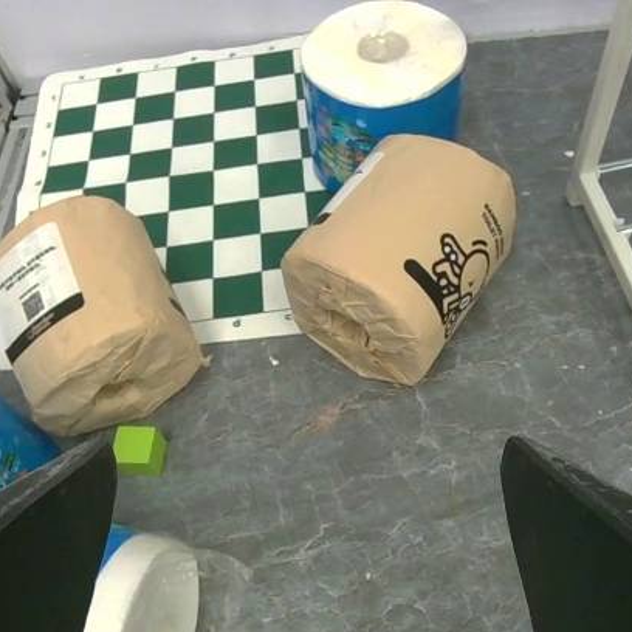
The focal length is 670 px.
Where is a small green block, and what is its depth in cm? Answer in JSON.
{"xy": [140, 442], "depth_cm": 41.5}
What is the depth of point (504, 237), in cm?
40.7
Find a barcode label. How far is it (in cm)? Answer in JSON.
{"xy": [34, 305], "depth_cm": 38.8}
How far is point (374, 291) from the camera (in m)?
0.361
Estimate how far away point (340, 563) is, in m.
0.389
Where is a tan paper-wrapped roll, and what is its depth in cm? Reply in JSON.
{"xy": [391, 264], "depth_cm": 36.7}
